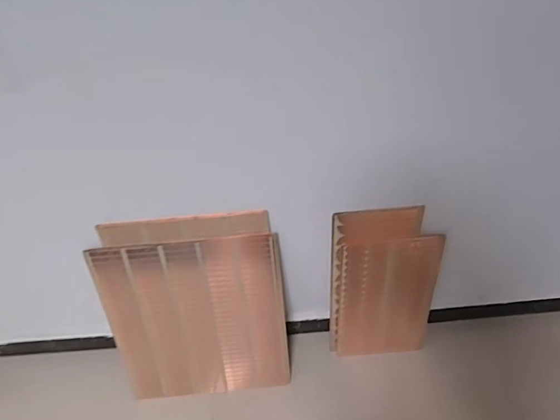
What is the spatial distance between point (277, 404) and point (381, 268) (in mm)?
549

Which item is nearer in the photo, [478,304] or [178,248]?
[178,248]

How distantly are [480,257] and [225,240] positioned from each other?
0.814m

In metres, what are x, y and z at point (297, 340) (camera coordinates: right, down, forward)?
(0.056, 0.434, 1.418)

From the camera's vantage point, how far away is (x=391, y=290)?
1.212m

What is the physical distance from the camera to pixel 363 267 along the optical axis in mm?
1164

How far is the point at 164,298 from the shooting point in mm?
1140

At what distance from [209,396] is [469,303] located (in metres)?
0.876

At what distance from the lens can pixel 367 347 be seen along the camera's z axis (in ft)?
4.458

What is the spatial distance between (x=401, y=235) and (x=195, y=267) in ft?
1.774

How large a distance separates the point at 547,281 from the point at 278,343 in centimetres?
84.7

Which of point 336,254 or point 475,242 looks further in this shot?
point 475,242

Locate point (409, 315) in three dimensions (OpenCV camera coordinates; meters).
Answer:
(0.386, 0.317, 1.281)

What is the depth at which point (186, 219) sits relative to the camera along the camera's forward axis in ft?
3.414

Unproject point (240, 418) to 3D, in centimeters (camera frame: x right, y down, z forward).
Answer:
(-12.0, 62.9, 128.4)

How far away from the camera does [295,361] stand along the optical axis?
1389 mm

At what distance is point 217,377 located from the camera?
1.298 meters

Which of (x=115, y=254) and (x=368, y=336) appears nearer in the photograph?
(x=115, y=254)

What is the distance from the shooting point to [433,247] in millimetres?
1129

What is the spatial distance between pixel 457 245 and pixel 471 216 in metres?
0.106

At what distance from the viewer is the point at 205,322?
46.78 inches
